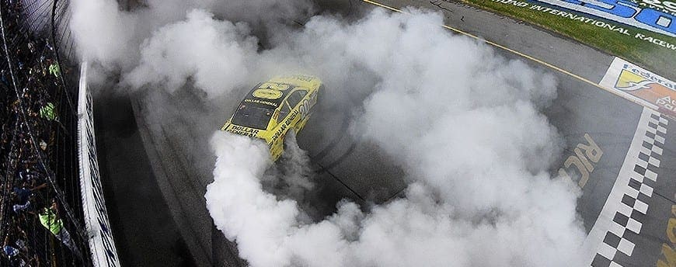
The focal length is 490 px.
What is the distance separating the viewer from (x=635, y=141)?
13.1 metres

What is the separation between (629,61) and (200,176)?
44.9 feet

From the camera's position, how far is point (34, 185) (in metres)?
9.70

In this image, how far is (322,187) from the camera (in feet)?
37.8

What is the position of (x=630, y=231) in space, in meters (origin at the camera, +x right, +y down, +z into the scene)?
(6.45, 2.17, 10.84)

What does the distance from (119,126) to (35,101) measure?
2.24 m

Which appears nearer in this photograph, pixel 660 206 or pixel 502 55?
pixel 660 206

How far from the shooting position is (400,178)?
11773 millimetres

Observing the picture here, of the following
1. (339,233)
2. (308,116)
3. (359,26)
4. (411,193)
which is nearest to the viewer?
(339,233)

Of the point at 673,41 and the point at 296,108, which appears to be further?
the point at 673,41

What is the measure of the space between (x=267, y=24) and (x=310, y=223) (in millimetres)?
10020

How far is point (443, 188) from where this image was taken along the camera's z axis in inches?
433

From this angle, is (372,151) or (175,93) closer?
(372,151)

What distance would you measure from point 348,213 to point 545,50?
10090 millimetres

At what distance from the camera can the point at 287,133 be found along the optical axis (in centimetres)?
1214

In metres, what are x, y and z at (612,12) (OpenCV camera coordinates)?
(9.94, -4.40, 17.78)

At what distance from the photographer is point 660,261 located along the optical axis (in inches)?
403

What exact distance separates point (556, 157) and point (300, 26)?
9.98 metres

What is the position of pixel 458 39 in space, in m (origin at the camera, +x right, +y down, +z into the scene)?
(3.83, -2.99, 15.58)

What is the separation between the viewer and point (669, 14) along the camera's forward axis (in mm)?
17438

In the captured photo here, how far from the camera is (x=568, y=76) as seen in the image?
50.3 ft

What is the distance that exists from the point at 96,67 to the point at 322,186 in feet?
29.2

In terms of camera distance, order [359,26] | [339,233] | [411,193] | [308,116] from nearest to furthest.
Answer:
1. [339,233]
2. [411,193]
3. [308,116]
4. [359,26]
